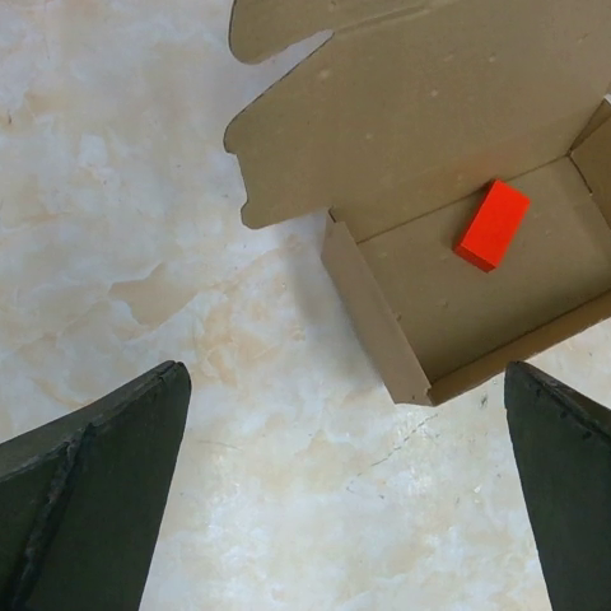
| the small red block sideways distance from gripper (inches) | right 3.2 |
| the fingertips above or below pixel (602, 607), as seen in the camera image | above |
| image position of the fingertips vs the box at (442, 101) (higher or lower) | lower |
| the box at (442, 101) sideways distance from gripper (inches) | right 1.6 |
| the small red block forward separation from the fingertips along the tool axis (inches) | 6.0 |
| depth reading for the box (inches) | 9.0 |
